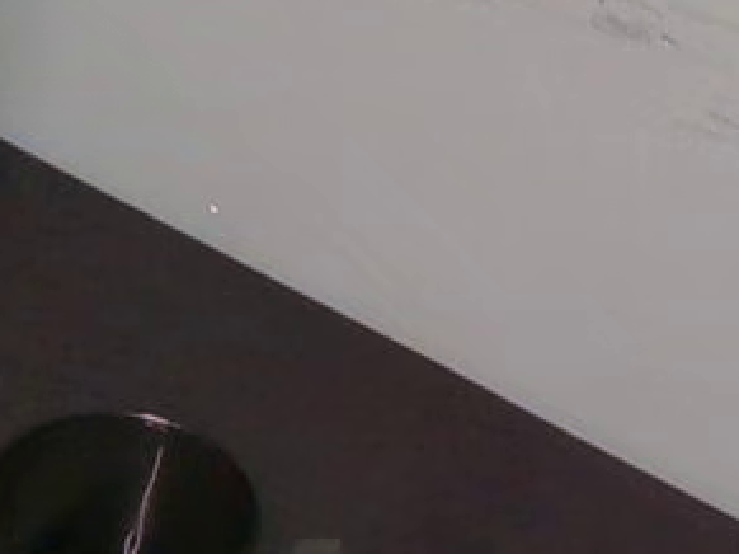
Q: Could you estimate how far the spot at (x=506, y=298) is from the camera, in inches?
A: Approximately 16.5 inches.
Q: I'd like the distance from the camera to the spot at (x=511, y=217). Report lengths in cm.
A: It's about 40.6 centimetres away.
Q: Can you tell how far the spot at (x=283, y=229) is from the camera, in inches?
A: It's about 17.9 inches away.
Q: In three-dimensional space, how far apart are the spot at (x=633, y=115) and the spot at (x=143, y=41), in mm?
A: Approximately 218 millimetres.
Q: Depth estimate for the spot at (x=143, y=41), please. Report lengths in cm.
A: Close to 45.3 centimetres.
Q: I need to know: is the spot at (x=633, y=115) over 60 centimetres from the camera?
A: no
